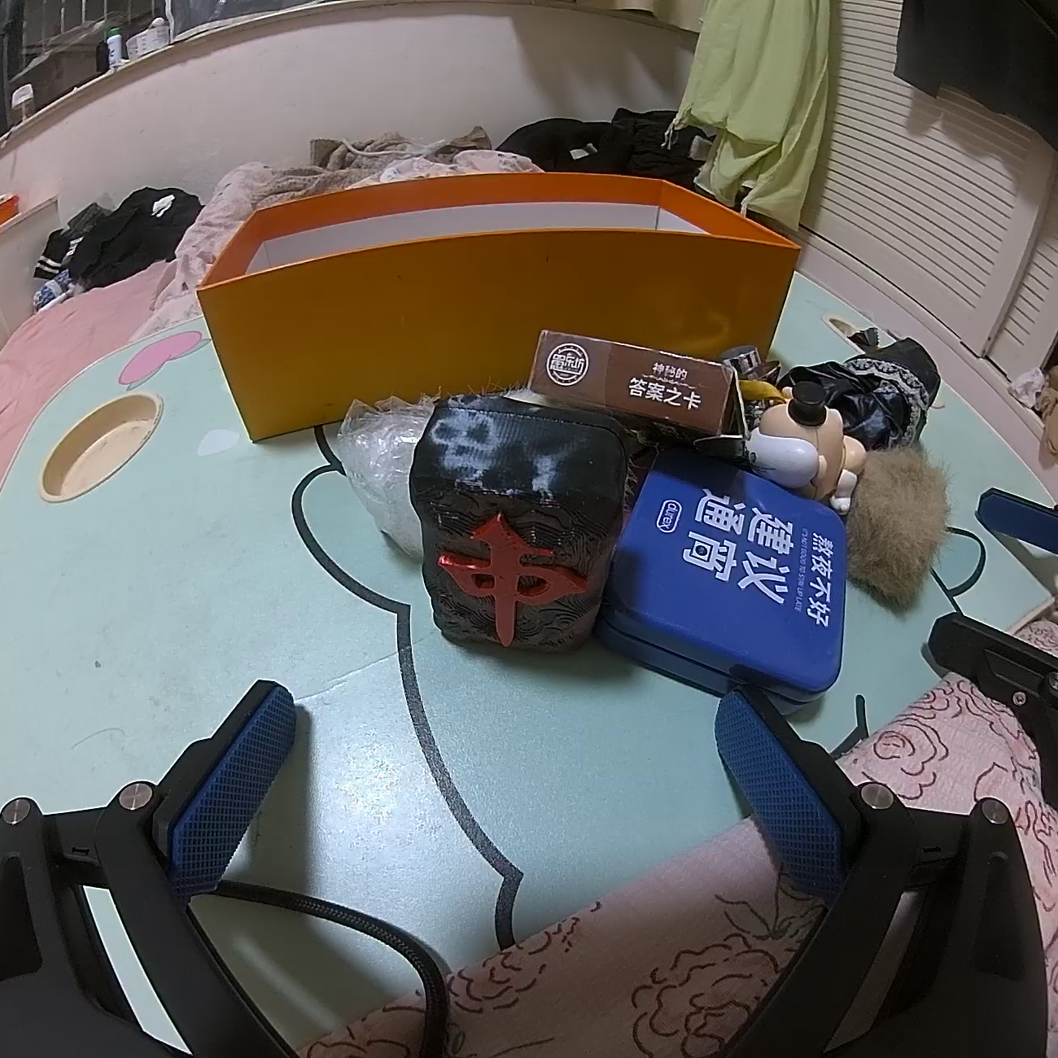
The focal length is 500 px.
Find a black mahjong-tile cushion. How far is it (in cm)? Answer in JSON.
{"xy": [519, 530], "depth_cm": 8.5}
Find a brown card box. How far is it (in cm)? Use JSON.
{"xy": [636, 382], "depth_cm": 12.3}
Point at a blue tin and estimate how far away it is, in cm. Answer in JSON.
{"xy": [737, 570], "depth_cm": 11.2}
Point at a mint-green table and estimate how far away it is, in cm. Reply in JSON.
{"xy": [98, 618], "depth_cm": 12.2}
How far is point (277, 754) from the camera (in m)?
0.096
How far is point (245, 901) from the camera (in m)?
0.079
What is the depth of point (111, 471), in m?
0.168
